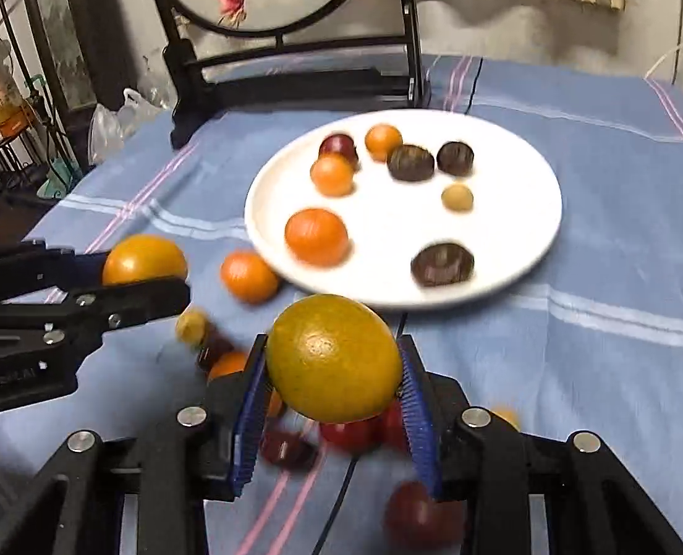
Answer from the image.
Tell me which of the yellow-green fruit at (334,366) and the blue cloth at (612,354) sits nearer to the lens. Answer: The yellow-green fruit is in front.
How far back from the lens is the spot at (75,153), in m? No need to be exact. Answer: Its depth is about 1.59 m.
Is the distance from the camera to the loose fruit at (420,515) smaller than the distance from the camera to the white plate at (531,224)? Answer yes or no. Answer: yes
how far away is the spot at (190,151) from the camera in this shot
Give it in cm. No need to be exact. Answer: Depth: 46 cm.
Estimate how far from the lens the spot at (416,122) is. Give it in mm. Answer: Roughly 365 mm from the viewpoint.
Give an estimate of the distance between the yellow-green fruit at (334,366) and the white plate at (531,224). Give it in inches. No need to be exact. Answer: ~9 in
